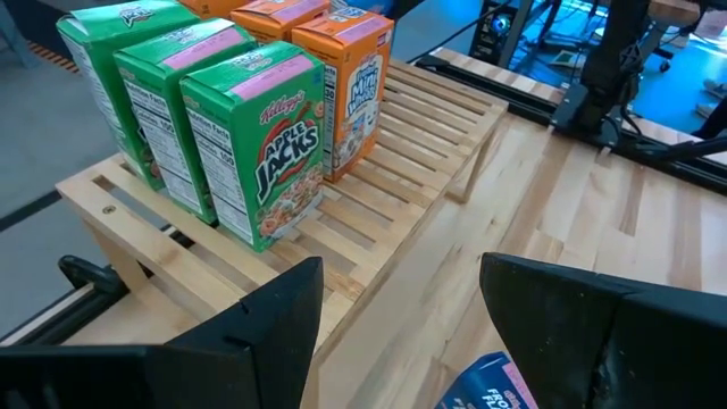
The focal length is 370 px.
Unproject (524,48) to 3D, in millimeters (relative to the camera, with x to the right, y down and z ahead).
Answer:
(1034, -1051, 2400)

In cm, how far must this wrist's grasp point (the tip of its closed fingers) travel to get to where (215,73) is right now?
15.2

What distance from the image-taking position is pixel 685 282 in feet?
1.638

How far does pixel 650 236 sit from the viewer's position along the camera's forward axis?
55.3 centimetres

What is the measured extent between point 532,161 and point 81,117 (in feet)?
7.021

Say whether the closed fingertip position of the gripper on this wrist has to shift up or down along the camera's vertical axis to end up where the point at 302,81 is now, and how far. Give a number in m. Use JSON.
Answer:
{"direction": "up", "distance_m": 0.092}

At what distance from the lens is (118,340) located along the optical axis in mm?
377

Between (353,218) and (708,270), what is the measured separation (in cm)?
54.8

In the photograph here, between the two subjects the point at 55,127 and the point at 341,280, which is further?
the point at 55,127

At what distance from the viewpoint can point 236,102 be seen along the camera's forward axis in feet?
0.588

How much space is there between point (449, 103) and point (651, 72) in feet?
10.162

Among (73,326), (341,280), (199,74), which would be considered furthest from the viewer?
(73,326)

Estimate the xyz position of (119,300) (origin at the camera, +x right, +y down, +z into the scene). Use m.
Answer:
(-0.274, 0.103, 0.403)

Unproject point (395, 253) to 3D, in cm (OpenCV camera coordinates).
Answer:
(2.3, 3.6, 29.0)

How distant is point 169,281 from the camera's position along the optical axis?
25.3 cm

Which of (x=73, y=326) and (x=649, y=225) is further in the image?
(x=649, y=225)

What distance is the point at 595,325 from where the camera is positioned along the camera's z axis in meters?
0.061

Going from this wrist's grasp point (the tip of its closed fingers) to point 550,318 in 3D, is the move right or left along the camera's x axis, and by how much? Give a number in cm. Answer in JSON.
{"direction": "right", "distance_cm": 2.6}

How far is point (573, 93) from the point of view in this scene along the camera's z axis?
73.1cm

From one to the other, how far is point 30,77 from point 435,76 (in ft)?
8.421

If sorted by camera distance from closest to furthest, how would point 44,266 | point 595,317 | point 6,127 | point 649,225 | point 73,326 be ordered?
point 595,317 → point 73,326 → point 649,225 → point 44,266 → point 6,127

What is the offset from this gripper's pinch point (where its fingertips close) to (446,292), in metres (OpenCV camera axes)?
(0.091, 0.088, 0.354)

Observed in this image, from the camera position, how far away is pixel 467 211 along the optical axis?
560mm

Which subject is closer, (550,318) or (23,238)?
(550,318)

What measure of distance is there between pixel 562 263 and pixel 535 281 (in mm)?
494

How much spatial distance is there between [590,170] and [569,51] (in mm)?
2172

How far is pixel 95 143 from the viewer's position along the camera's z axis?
1.720m
